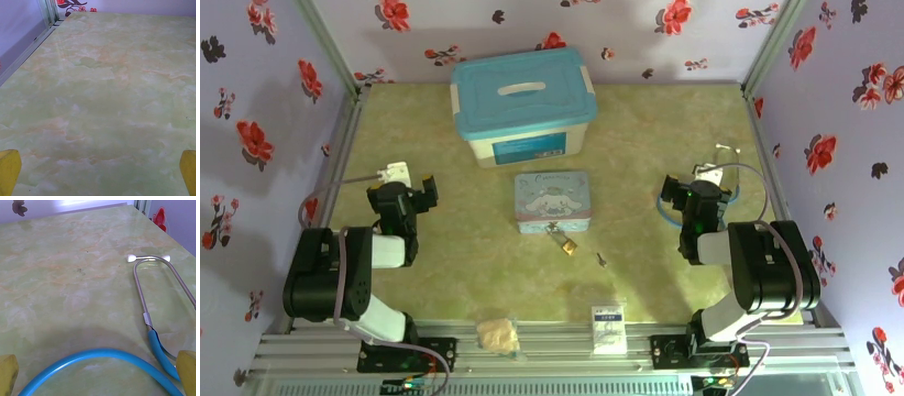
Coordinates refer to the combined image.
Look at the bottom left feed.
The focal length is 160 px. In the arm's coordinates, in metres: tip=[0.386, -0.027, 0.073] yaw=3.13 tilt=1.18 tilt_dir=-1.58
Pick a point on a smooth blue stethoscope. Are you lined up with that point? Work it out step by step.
Smooth blue stethoscope: pixel (97, 354)
Where the gripper would land if lowered vertically: (98, 388)
Offset right in the picture ≈ 0.000 m
Offset up in the picture ≈ 0.028 m
Picture right, in the arm's axes = (cos(yaw), sin(yaw)) = (cos(3.13), sin(3.13)) = (-1.000, 0.012)
Picture up, in the arm's axes = (-sin(yaw), cos(yaw)) = (-0.012, -1.000)
Move = offset right · picture right + offset up · picture up = 0.000 · (-1.000, 0.012) + 0.028 · (-0.012, -1.000) = (0.000, -0.028) m
Goal = tip + move = (0.386, -0.027) + (0.000, -0.028) = (0.386, -0.055) m
Distance to move = √(0.000² + (-0.028)²) = 0.028 m
Lined up (within 0.02 m)? 0.028 ≥ 0.02, so no
